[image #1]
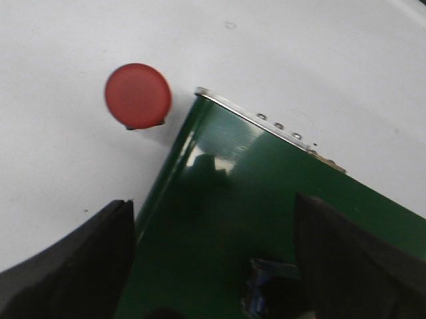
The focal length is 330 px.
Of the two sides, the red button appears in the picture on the left.
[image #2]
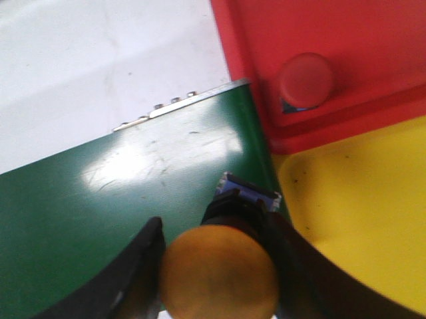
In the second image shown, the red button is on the right.
